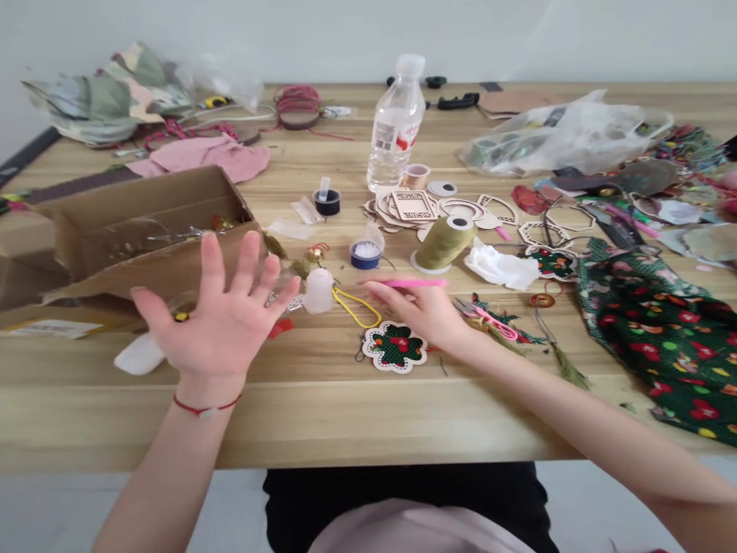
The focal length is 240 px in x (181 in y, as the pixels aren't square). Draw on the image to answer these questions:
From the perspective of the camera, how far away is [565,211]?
18.60 inches

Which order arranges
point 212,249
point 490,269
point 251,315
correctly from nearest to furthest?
point 212,249
point 251,315
point 490,269

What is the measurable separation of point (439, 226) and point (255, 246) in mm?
210

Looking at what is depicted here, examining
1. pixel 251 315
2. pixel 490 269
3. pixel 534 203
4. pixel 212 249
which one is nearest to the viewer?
pixel 212 249

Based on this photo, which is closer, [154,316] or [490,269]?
[154,316]

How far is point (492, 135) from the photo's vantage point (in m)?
0.516

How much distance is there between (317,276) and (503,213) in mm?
402

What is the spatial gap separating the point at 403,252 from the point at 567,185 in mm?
408

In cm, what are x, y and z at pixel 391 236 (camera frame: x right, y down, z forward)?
(3.6, -9.0, 40.7)

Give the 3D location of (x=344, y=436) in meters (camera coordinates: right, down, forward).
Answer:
(-0.026, 0.219, 0.245)

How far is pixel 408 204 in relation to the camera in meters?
0.396

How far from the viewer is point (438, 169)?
0.518 m

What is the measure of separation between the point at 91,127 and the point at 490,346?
878 millimetres

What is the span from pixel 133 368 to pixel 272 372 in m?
0.161

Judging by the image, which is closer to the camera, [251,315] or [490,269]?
[251,315]

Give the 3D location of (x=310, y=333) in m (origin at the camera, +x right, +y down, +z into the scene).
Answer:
(-0.077, 0.099, 0.308)

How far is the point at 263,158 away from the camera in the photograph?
1.571 feet

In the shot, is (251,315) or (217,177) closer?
(251,315)

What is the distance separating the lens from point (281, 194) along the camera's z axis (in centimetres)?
44.2

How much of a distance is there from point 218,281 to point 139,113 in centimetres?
62.3

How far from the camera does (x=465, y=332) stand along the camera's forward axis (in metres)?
0.242

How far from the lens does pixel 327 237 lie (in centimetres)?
40.2

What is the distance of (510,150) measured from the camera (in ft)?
1.591
